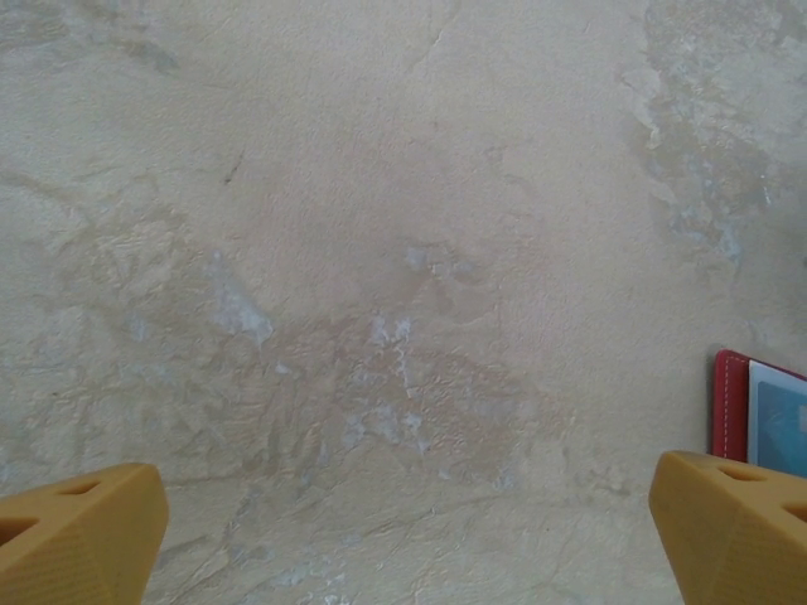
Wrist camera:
From the wrist camera, does the blue credit card show up left or right of the gripper?
A. left B. right
B.
if the hand moves 8 inches straight ahead, does it still fall short of the blue credit card
A. No B. Yes
A.
